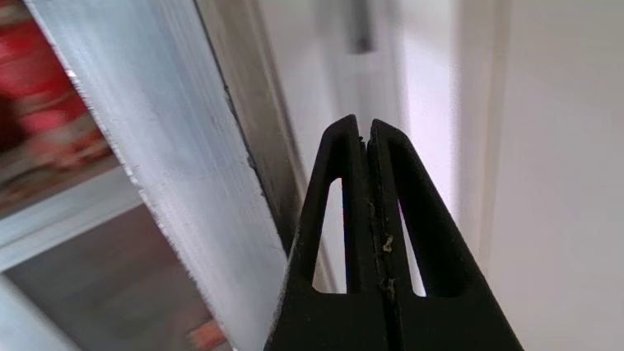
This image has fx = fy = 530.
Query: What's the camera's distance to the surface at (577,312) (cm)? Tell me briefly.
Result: Looks like 73.2 cm.
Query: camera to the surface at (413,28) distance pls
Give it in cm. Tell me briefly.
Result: Approximately 69.9 cm.
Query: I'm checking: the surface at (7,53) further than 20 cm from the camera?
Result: yes
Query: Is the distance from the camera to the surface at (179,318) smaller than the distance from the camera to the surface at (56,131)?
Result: no
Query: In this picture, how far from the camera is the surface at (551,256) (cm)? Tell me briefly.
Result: Around 72.7 cm.
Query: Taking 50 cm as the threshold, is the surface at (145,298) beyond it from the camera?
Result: yes
